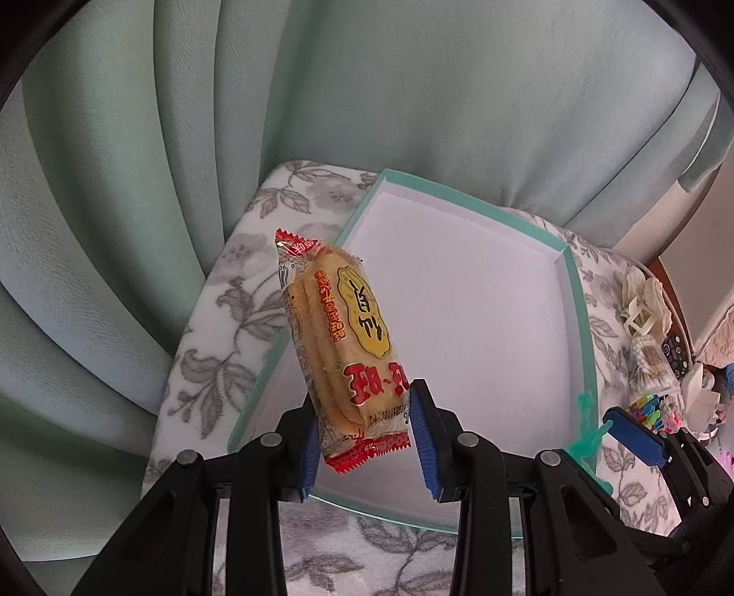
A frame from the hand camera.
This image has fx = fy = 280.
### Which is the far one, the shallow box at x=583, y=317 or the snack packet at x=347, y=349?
It's the shallow box.

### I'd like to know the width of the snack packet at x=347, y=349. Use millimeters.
Something like 39 mm.

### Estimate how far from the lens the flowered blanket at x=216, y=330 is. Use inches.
Maybe 7.1 in.

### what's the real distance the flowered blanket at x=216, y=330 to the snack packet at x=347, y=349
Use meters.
roughly 0.129 m

